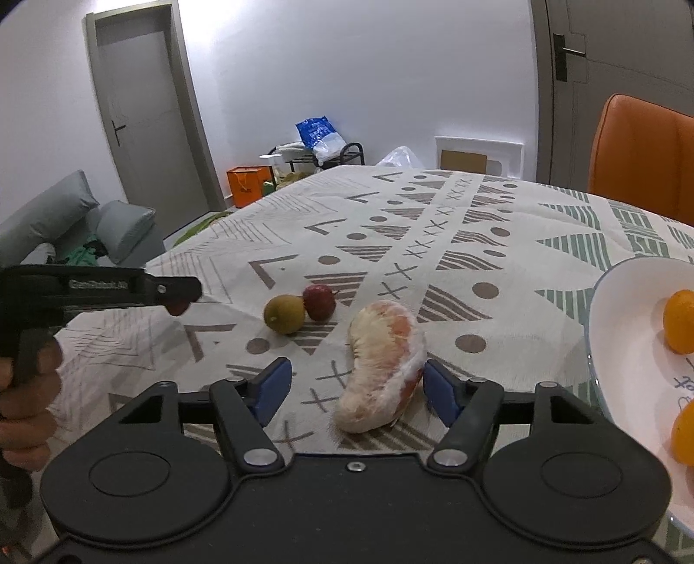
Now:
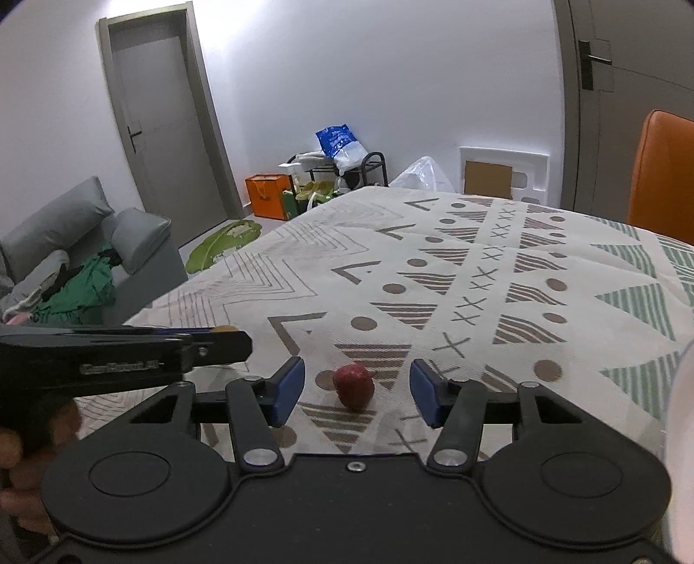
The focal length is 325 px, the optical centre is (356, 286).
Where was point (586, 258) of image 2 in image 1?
[532, 214]
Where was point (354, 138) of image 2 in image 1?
[333, 129]
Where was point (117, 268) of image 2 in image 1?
[103, 258]
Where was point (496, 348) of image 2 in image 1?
[439, 273]
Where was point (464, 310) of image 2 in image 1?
[414, 248]
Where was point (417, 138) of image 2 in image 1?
[395, 129]
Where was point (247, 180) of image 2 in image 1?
[229, 172]
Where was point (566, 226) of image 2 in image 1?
[517, 191]
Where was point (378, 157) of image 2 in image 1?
[356, 148]
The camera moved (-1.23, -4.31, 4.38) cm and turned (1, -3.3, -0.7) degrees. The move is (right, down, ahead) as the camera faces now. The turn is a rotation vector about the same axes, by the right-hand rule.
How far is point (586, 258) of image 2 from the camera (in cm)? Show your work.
In image 1: (532, 214)
Lens distortion: too large to triangulate
Estimated depth ≈ 24.6 cm
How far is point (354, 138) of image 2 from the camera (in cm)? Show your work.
In image 1: (333, 129)
Lens distortion: too large to triangulate
Estimated depth ≈ 181.5 cm
